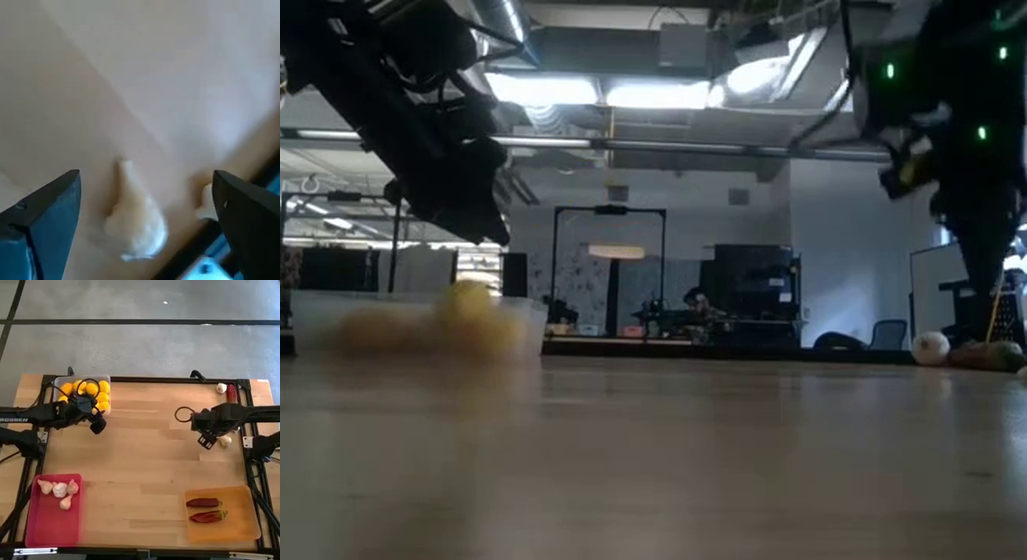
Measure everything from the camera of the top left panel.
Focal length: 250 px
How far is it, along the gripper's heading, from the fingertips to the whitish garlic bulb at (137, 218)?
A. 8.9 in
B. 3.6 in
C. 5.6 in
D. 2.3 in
D.
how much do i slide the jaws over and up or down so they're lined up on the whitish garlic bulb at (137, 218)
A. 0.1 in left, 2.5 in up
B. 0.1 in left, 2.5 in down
B.
